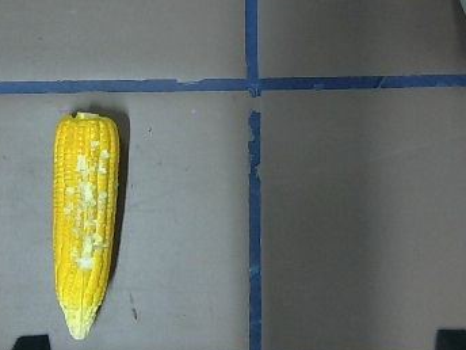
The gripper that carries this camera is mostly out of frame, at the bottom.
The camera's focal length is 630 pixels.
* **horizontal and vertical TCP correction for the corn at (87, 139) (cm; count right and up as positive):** -9, 1
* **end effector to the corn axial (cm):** 33
